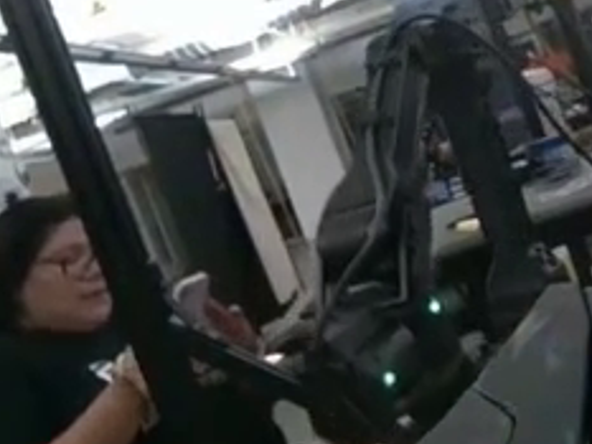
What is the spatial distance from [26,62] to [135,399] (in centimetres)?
34.2

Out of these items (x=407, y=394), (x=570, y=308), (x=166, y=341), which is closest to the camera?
(x=570, y=308)

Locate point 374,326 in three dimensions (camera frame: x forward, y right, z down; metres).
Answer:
(0.557, 0.054, 0.069)

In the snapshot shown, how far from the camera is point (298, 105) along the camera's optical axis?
466.1cm

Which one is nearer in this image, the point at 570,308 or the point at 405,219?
the point at 570,308

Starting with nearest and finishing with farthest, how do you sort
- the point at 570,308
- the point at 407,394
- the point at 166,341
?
1. the point at 570,308
2. the point at 407,394
3. the point at 166,341

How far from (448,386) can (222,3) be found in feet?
13.86

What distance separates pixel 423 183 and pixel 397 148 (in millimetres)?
33

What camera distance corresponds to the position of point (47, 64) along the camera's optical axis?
0.82m

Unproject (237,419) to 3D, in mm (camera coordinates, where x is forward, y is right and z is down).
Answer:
(853, -51, 192)

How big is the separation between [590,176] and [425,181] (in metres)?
0.85

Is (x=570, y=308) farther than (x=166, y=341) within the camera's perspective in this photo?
No

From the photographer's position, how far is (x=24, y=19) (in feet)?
2.68

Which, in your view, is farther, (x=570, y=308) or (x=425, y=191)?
(x=425, y=191)

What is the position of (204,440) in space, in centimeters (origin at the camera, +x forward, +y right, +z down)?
(84.2, -8.1, 20.7)

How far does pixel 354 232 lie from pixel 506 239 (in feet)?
0.70

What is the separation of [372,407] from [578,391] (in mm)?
473

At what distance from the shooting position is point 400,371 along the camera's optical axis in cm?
54.3

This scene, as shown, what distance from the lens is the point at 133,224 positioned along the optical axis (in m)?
0.84

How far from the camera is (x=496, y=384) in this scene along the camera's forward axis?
0.247 ft

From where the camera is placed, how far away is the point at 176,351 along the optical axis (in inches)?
32.73

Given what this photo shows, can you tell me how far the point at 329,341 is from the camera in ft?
1.80

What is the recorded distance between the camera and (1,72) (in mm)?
4362
